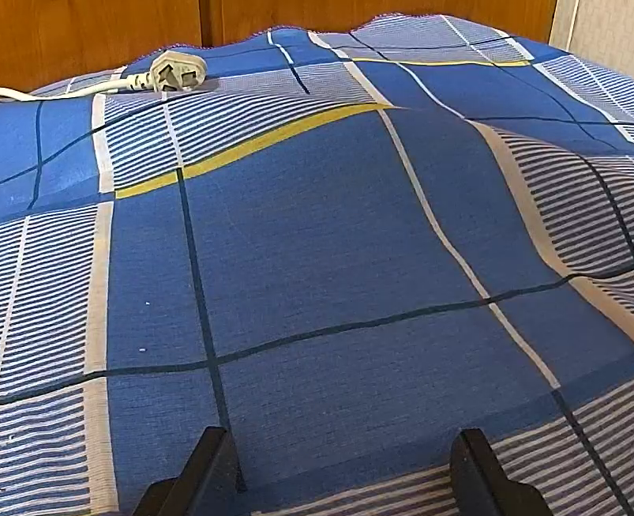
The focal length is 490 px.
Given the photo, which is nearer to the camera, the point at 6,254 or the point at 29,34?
the point at 6,254

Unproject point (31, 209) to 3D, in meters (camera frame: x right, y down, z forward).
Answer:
(-0.142, -0.028, 0.212)

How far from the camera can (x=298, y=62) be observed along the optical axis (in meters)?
0.351

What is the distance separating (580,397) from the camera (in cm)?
12.9

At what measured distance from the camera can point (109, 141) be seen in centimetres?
23.2

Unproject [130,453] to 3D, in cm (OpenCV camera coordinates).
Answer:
(-5.1, 5.2, 11.7)

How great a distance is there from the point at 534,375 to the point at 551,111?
24.1 centimetres

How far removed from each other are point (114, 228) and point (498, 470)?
17.5 cm

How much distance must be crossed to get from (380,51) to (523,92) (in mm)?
124

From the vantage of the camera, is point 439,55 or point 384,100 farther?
point 439,55

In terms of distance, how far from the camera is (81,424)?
0.405ft

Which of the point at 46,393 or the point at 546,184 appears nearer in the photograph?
the point at 46,393

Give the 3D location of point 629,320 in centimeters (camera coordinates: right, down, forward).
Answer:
(11.1, 2.0, 14.5)

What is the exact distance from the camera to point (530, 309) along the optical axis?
16.0 cm

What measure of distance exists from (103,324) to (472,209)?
15.0 centimetres

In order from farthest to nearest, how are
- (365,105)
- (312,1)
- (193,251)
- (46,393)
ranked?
(312,1) → (365,105) → (193,251) → (46,393)

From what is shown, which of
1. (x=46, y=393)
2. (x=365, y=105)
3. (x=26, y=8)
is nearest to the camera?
(x=46, y=393)

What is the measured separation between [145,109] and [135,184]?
0.045 metres

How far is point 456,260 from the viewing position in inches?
7.10

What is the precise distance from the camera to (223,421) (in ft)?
0.415

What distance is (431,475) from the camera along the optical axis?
0.114m

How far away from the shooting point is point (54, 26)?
1.141 ft

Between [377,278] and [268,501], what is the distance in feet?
0.292
